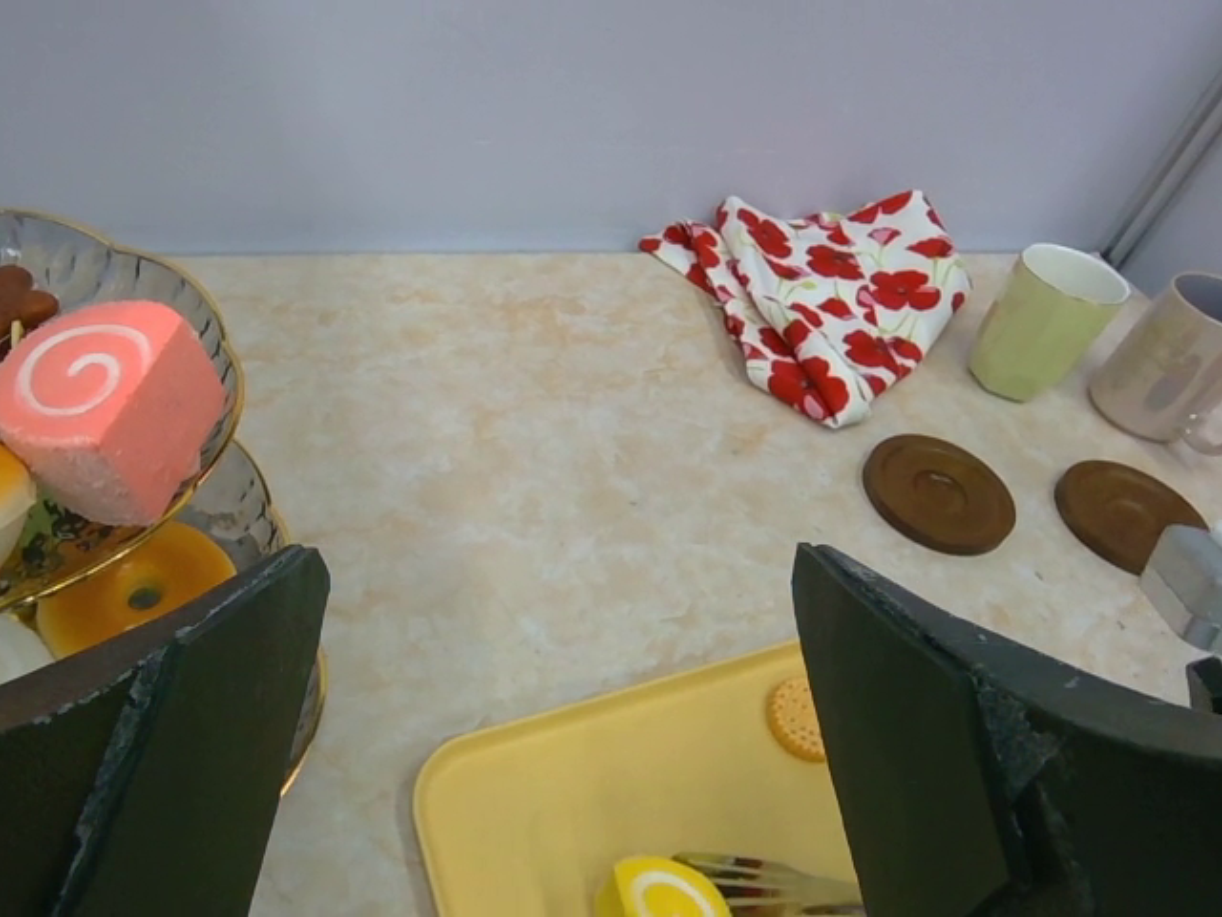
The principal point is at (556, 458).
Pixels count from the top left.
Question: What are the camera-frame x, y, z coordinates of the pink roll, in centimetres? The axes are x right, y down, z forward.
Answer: -11.7, -1.6, 21.4

